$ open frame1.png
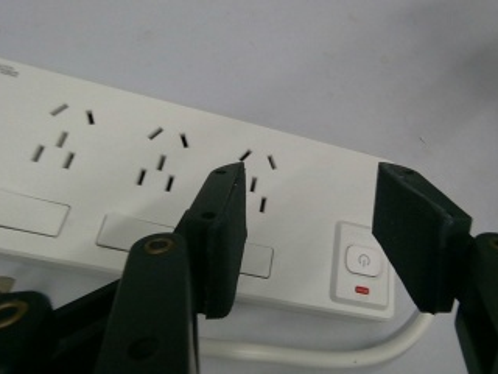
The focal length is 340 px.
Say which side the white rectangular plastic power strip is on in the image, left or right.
left

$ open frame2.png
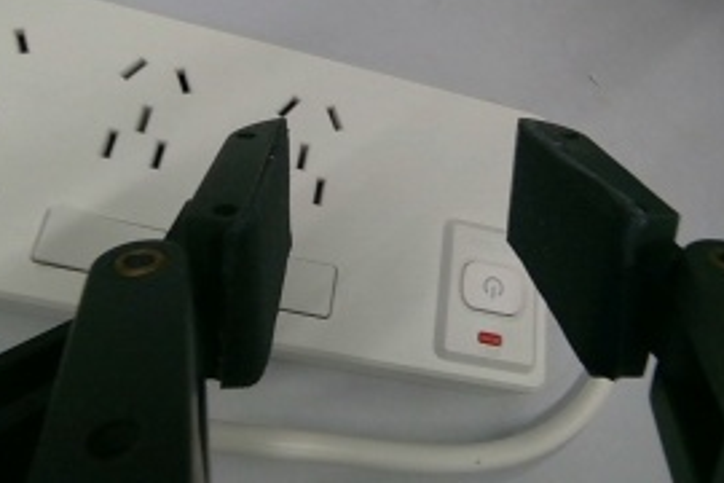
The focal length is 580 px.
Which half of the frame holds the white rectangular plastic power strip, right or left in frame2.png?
left

